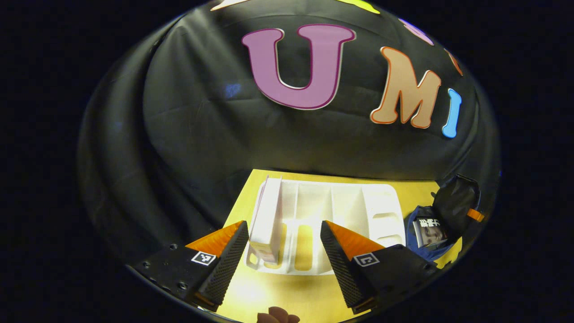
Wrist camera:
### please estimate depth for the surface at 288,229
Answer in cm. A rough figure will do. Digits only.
38

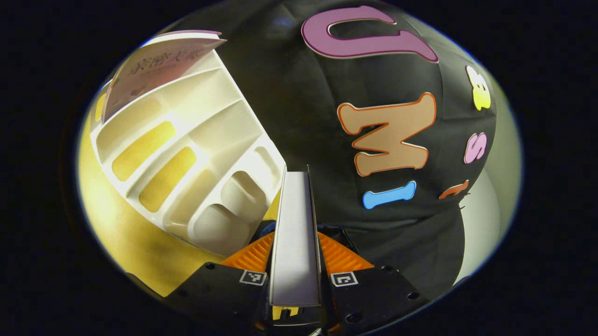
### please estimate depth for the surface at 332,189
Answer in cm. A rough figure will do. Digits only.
63

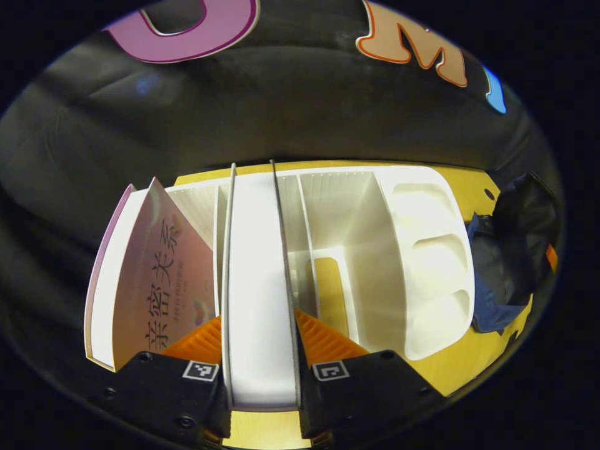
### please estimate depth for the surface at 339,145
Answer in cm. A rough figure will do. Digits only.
43

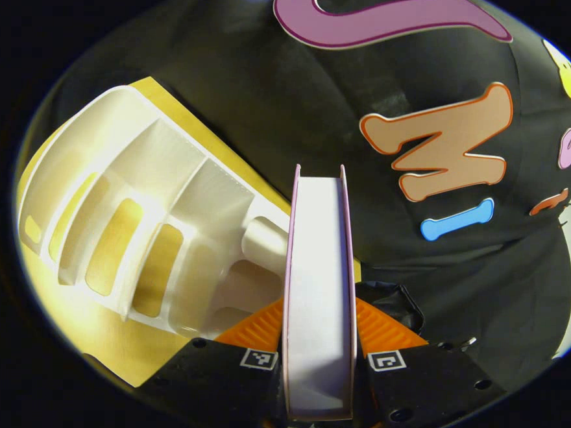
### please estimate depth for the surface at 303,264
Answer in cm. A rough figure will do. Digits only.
12

